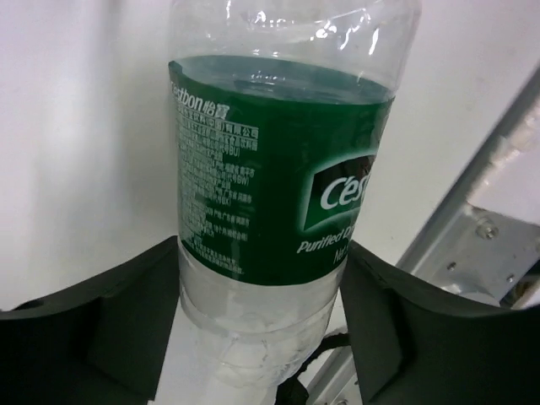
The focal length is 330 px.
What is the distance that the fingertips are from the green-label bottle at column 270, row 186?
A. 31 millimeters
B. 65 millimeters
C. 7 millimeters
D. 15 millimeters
B. 65 millimeters
